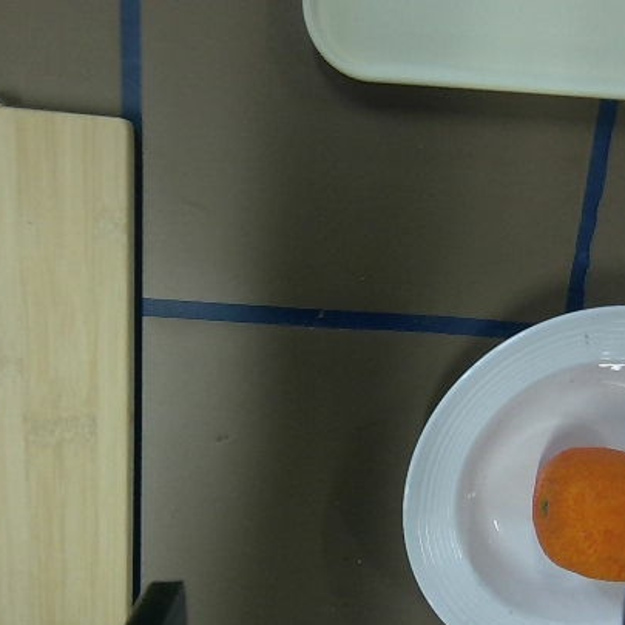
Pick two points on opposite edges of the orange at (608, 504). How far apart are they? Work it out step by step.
Actual size ~ 6.8 cm
Endpoints: (608, 449), (608, 579)
Apparent size = 579 - 449 = 130 px
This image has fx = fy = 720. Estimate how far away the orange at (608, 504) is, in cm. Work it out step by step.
Distance from the camera = focal length * actual size / apparent size = 720 * 6.8 / 130 = 37.7 cm
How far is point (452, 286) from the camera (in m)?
0.391
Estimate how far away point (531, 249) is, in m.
0.388
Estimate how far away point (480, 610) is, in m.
0.413
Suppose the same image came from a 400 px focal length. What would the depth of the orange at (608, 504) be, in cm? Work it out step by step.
Distance from the camera = focal length * actual size / apparent size = 400 * 6.8 / 130 = 20.9 cm
